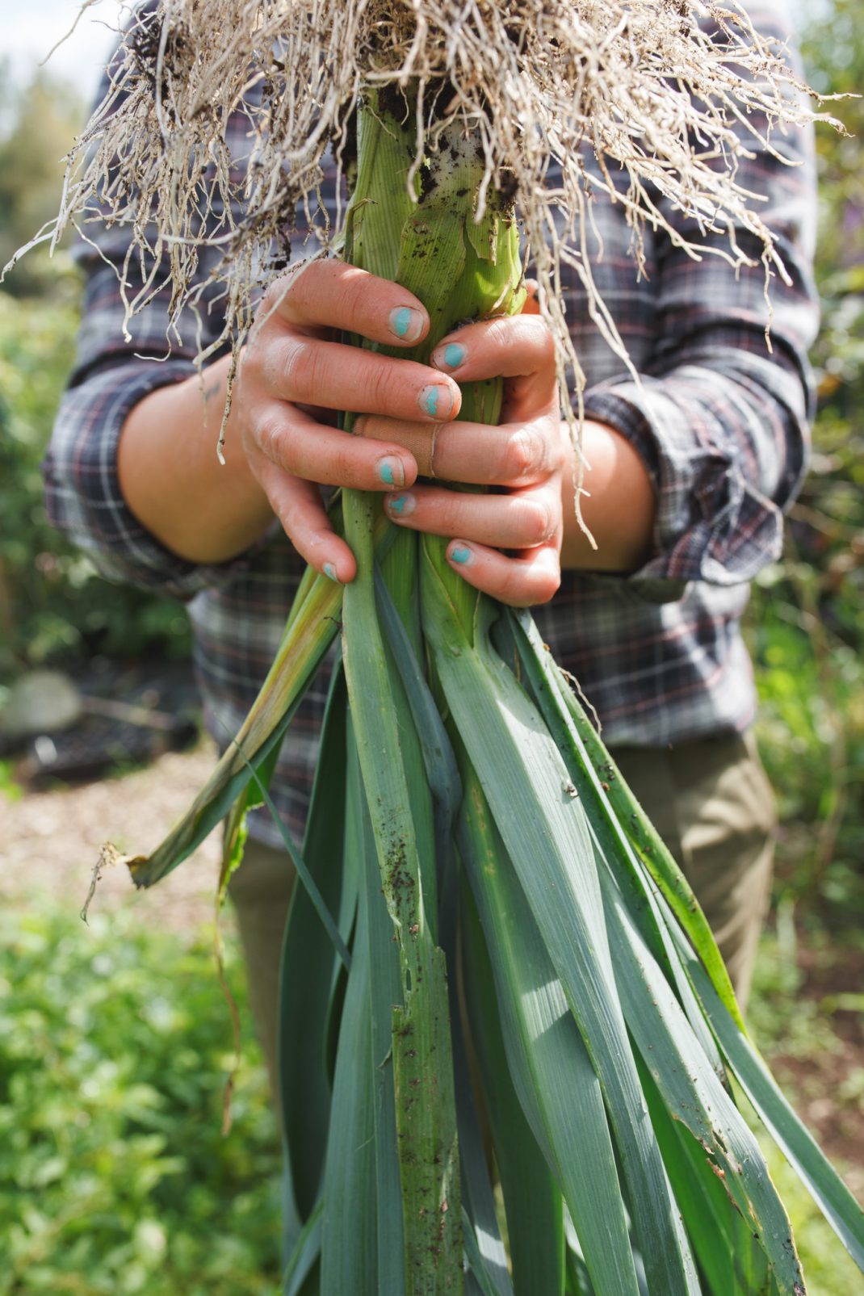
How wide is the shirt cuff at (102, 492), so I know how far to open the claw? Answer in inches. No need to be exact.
About 3 in.
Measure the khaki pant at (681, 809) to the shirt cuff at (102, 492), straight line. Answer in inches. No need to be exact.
About 11 in.
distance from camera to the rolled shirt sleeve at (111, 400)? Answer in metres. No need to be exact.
About 0.53 m.
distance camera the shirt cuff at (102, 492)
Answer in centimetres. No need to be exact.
About 52 cm.
